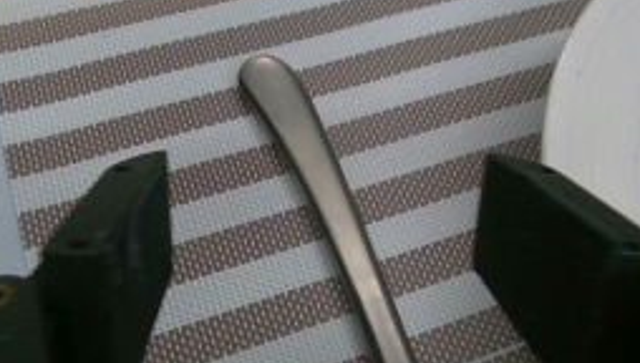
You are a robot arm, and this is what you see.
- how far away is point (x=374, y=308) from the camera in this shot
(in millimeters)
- 152mm, roughly.
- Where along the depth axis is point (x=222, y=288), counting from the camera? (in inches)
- Estimated at 6.0in.
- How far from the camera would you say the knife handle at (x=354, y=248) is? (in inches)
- About 6.2in.
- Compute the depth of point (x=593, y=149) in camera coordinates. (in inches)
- Looks like 5.8in.
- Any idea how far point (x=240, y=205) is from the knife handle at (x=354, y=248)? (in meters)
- That's roughly 0.036m.
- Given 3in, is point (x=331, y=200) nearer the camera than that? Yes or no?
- No.
